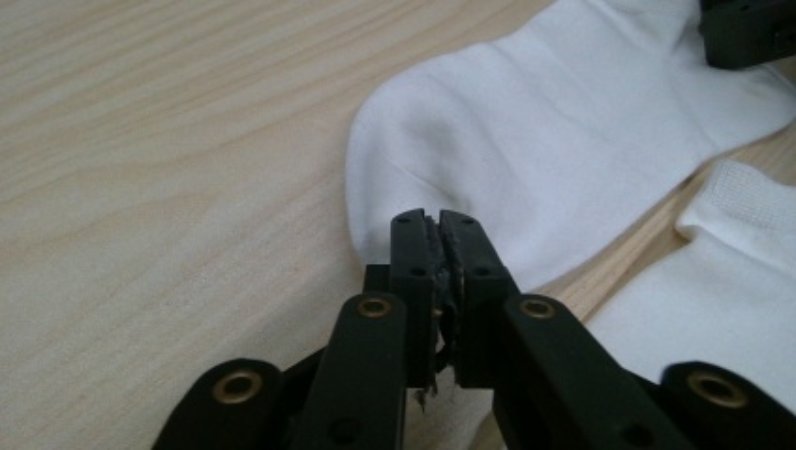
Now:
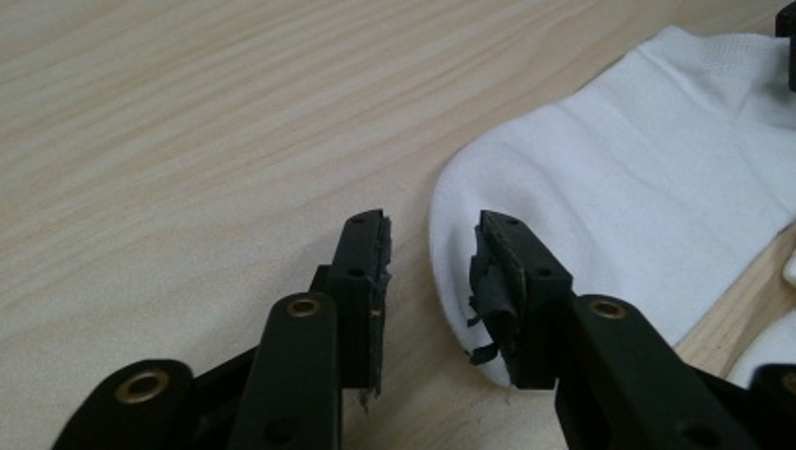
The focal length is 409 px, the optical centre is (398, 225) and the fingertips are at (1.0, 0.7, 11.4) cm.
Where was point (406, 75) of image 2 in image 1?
[335, 22]
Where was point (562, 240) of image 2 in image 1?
[473, 169]
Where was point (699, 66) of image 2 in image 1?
[635, 6]
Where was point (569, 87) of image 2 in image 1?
[504, 30]
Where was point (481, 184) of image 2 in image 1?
[401, 115]
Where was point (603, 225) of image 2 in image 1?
[524, 158]
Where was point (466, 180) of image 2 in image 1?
[387, 111]
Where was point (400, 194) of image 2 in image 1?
[321, 134]
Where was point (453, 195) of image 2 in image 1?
[372, 125]
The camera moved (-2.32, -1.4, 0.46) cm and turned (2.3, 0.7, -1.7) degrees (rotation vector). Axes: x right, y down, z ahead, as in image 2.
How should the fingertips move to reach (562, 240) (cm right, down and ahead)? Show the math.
In image 1: (473, 169)
Lens distortion: small
With the camera's turn undone = (473, 169) rotated by (-2.3, -0.7, 1.7) degrees = (469, 188)
Disparity in x = 469 - 562 = -93 px
Pixels from centre = 469 - 398 = 71 px
Depth = (focal length × move right - pixels from centre × move ahead) / disparity = (409 × (-2.32) - 71 × 0.46) / (-93) = (-948.88 - 32.66) / (-93) = -981.54 / (-93) = 10.6 cm
Right of the camera = (x - centre x) × depth / focal length = (562 - 398) × 10.6 / 409 = 4.3 cm
Down from the camera = (y - centre y) × depth / focal length = (240 - 225) × 10.6 / 409 = 0.4 cm
From the fingertips = (right, down, depth) - fingertips = (4.3, 0.4, 10.6) - (1.0, 0.7, 11.4) = (3.3, -0.3, -0.8) cm
If I closed now, would that point be between the fingertips? maybe
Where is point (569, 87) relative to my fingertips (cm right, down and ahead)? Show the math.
In image 1: (504, 30)
Lens distortion: small
With the camera's turn undone = (504, 30) rotated by (-2.3, -0.7, 1.7) degrees = (502, 53)
Disparity in x = 502 - 569 = -67 px
Pixels from centre = 502 - 398 = 104 px
Depth = (focal length × move right - pixels from centre × move ahead) / disparity = (409 × (-2.32) - 104 × 0.46) / (-67) = (-948.88 - 47.84) / (-67) = -996.72 / (-67) = 14.9 cm
Right of the camera = (x - centre x) × depth / focal length = (569 - 398) × 14.9 / 409 = 6.2 cm
Down from the camera = (y - centre y) × depth / focal length = (87 - 225) × 14.9 / 409 = -5.0 cm
From the fingertips = (right, down, depth) - fingertips = (6.2, -5.0, 14.9) - (1.0, 0.7, 11.4) = (5.2, -5.7, 3.5) cm
If I closed now, would that point be between the fingertips? no
